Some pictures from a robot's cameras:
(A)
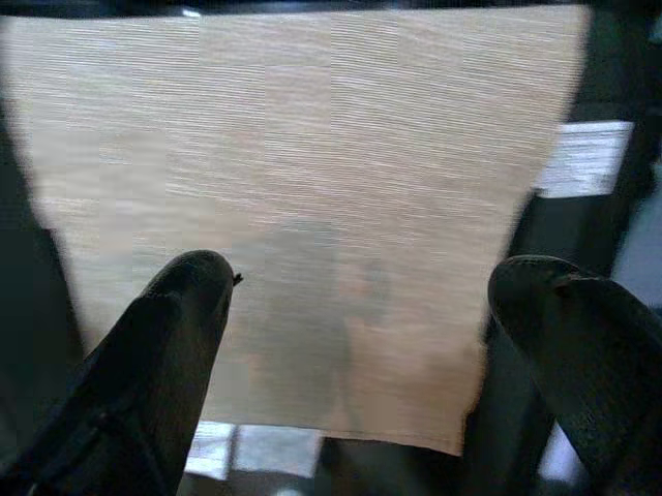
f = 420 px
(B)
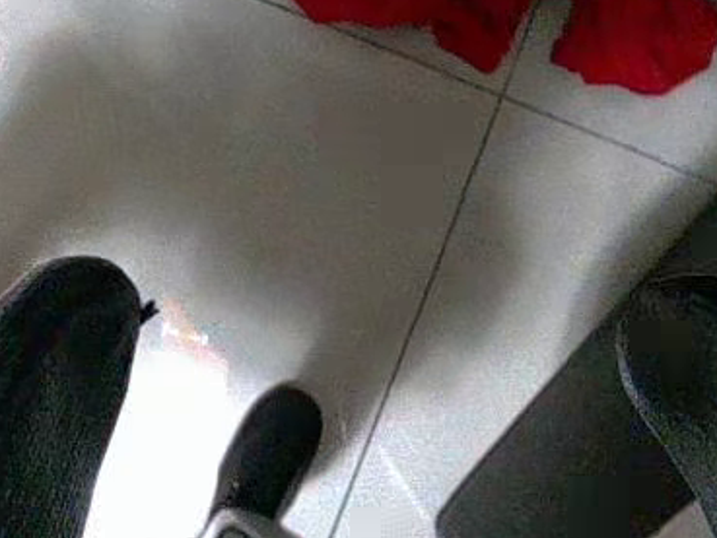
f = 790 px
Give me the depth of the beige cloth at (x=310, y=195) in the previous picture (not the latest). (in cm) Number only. 25.9
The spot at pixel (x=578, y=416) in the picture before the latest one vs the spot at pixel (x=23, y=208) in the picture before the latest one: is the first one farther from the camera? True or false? false
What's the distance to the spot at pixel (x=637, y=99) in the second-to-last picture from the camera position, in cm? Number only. 24.8
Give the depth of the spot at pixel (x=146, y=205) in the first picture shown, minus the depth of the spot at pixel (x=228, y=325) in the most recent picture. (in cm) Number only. -39.9
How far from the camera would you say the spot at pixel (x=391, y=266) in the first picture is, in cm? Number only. 28.3
